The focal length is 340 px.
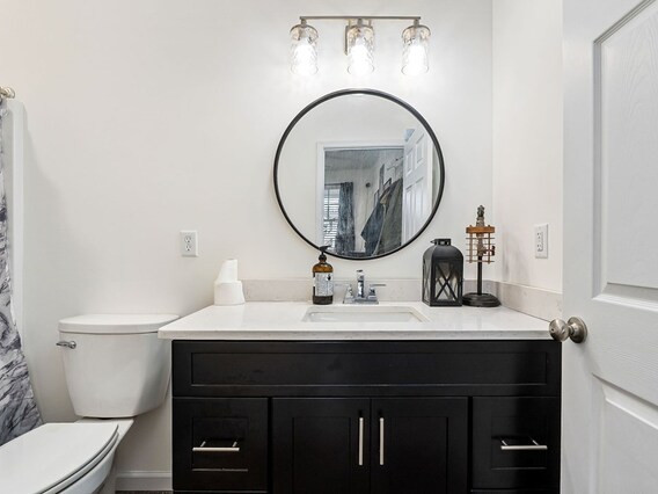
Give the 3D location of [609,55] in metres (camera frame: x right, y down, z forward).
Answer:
(0.59, -0.40, 0.69)

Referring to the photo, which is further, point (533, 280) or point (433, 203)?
point (433, 203)

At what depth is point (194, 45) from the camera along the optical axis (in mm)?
1594

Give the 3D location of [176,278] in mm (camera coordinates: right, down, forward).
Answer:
(-692, 146, 1594)

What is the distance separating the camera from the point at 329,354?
1013 mm

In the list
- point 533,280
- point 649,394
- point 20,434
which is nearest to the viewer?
point 649,394

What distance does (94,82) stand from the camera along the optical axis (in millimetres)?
1608

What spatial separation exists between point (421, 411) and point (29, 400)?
5.56 feet

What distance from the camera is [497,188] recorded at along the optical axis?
1528 millimetres

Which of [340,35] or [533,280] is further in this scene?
[340,35]

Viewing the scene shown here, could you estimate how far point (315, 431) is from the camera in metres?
1.00

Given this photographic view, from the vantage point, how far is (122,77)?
160cm

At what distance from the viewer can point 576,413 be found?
79 centimetres

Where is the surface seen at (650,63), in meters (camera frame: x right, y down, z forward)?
(0.59, -0.33, 0.60)

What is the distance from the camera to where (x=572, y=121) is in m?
0.80

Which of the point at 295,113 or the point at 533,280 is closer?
the point at 533,280

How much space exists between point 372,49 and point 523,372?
1403 millimetres

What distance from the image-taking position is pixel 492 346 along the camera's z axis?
39.1 inches

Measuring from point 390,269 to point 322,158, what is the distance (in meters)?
0.60

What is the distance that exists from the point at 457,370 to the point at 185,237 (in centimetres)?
125

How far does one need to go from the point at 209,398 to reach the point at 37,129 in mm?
1494

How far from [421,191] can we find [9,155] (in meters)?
1.83

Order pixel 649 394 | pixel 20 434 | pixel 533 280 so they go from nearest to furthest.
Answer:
pixel 649 394 → pixel 533 280 → pixel 20 434
